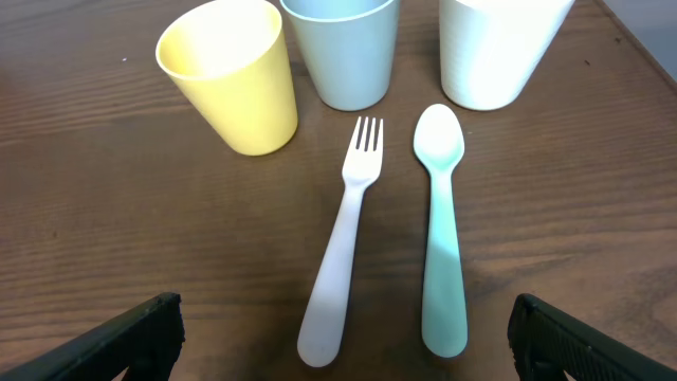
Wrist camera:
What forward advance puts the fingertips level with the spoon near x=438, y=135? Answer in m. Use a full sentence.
Ignoring sideways offset, the spoon near x=438, y=135 is ahead of the fingertips along the gripper's axis by 0.160 meters.

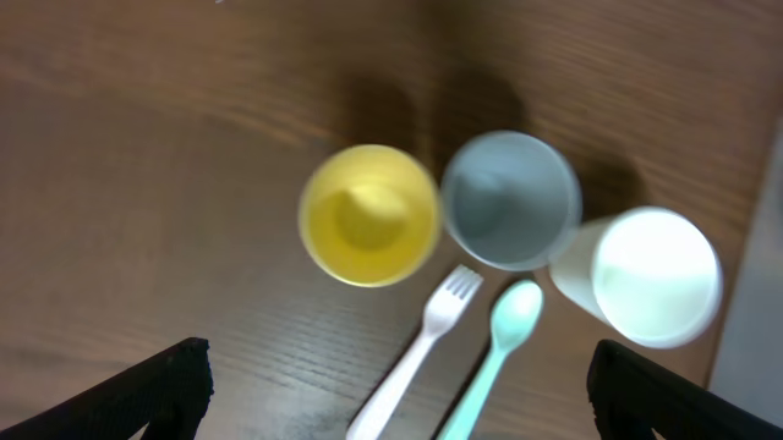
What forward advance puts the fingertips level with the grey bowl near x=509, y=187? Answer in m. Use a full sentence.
Ignoring sideways offset, the grey bowl near x=509, y=187 is ahead of the fingertips along the gripper's axis by 0.213 meters.

